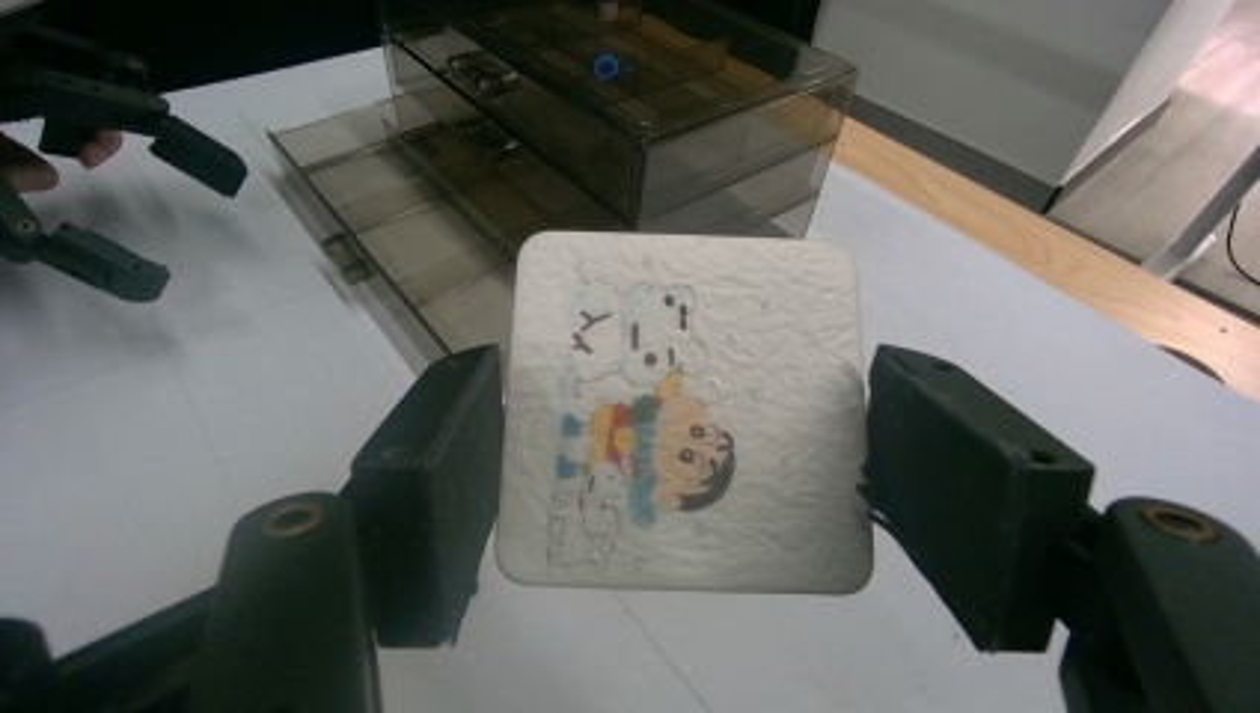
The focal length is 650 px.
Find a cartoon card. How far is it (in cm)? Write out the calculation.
Location: (684, 450)
Edge pixels: (683, 586), (693, 238)
Apparent span = sqrt((693 - 683)**2 + (586 - 238)**2) = 348 px
Actual span ~ 5.4 cm
Depth = focal length * actual span / apparent span = 650 * 5.4 / 348 = 10.1 cm
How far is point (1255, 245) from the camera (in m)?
1.415
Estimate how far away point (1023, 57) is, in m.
1.358
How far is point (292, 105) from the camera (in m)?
0.438
